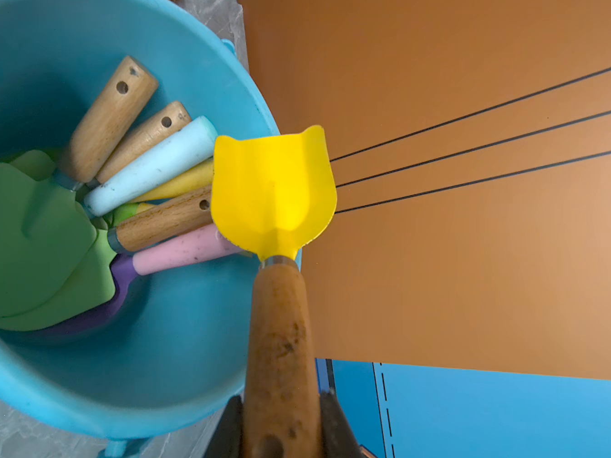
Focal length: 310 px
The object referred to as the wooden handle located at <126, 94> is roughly 80 millimetres long.
